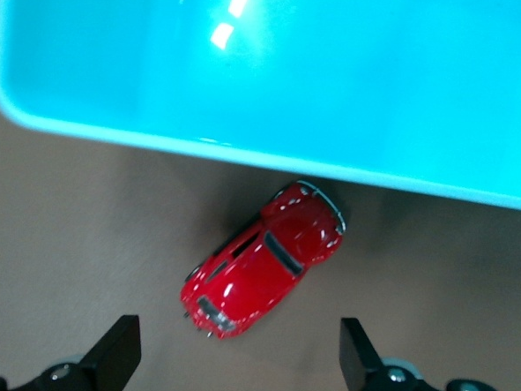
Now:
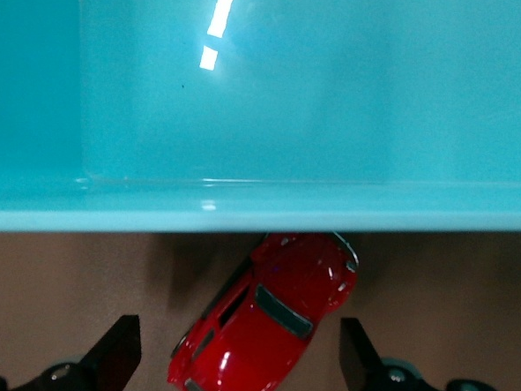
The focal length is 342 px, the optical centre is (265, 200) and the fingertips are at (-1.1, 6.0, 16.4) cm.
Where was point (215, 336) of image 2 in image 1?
[227, 266]
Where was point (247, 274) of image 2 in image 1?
[258, 223]
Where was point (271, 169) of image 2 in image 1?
[292, 138]
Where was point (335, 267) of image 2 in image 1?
[327, 230]
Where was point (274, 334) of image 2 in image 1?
[274, 270]
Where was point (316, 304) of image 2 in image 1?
[308, 254]
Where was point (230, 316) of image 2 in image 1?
[241, 252]
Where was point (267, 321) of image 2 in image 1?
[271, 258]
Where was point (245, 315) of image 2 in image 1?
[253, 252]
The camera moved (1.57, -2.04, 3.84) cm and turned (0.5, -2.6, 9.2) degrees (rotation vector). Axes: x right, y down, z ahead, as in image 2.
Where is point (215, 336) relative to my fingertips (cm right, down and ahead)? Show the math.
In image 1: (227, 266)
Lens distortion: small
Corrected for the turn = (227, 266) rotated by (-0.5, 2.6, -9.2) degrees = (254, 273)
Parallax in y = 273 − 336 = -63 px
Pixels from centre = 273 − 200 = 73 px
Depth = (focal length × move down − pixels from centre × move ahead) / parallax = (342 × (-2.04) − 73 × 3.84) / (-63) = (-697.68 − 280.32) / (-63) = -978 / (-63) = 15.5 cm
Right of the camera = (x − centre x) × depth / focal length = (215 − 265) × 15.5 / 342 = -2.3 cm
Down from the camera = (y − centre y) × depth / focal length = (336 − 200) × 15.5 / 342 = 6.2 cm
From the fingertips = (right, down, depth) − fingertips = (-2.3, 6.2, 15.5) − (-1.1, 6.0, 16.4) = (-1.2, 0.2, -0.9) cm
Between the fingers? yes
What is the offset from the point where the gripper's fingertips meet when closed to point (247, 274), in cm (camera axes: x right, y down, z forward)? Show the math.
In image 1: (258, 223)
Lens distortion: small
Corrected for the turn = (258, 223) rotated by (-0.5, 2.6, -9.2) degrees = (277, 226)
Parallax in y = 226 − 274 = -48 px
Pixels from centre = 226 − 200 = 26 px
Depth = (focal length × move down − pixels from centre × move ahead) / parallax = (342 × (-2.04) − 26 × 3.84) / (-48) = (-697.68 − 99.84) / (-48) = -797.52 / (-48) = 16.6 cm
Right of the camera = (x − centre x) × depth / focal length = (247 − 265) × 16.6 / 342 = -0.9 cm
Down from the camera = (y − centre y) × depth / focal length = (274 − 200) × 16.6 / 342 = 3.6 cm
From the fingertips = (right, down, depth) − fingertips = (-0.9, 3.6, 16.6) − (-1.1, 6.0, 16.4) = (0.2, -2.4, 0.2) cm
Between the fingers? no
